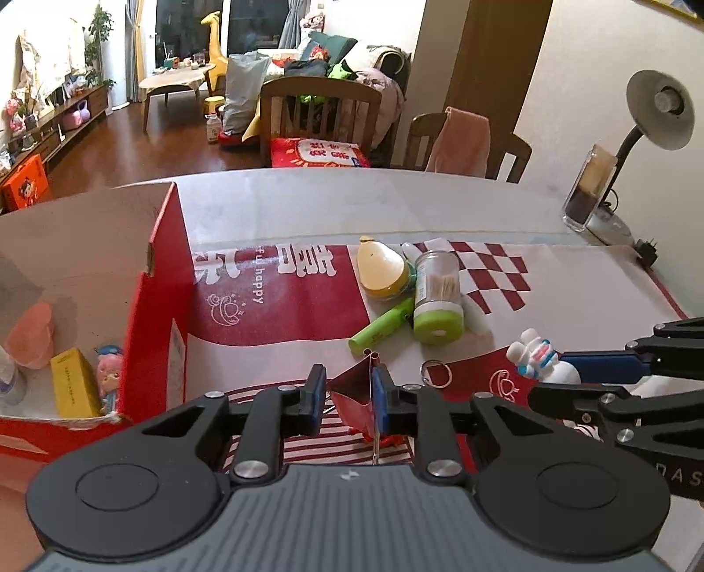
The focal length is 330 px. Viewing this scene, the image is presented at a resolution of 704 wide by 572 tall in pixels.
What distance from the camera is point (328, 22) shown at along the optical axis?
10.420ft

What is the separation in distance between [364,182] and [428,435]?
0.481 m

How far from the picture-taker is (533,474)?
2.02 inches

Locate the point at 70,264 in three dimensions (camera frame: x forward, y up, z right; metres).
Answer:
(0.261, 0.032, -0.300)

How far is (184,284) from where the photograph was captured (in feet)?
0.896

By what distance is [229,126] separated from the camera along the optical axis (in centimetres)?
210.4

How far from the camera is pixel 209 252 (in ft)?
1.134

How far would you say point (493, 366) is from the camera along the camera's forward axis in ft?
0.948

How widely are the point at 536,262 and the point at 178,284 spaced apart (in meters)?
0.454

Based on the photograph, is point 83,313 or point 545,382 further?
point 83,313

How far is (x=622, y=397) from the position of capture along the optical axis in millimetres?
98

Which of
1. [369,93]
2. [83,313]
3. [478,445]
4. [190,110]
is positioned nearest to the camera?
[478,445]

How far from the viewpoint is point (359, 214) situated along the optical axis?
0.439 metres

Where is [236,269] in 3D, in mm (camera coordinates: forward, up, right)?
(332, 25, -118)

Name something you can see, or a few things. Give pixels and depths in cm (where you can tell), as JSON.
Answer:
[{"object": "small doll", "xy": [108, 365], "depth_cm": 20.0}, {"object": "yellow packet", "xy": [75, 387], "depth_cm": 17.9}, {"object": "glass", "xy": [585, 194]}, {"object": "pink cup", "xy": [33, 335]}, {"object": "toothpick jar", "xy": [438, 304], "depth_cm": 27.8}, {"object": "open red box", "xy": [154, 308], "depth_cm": 18.4}]

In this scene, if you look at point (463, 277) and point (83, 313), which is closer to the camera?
point (83, 313)

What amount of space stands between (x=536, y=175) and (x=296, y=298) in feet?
3.543

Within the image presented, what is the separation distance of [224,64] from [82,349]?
14.330ft
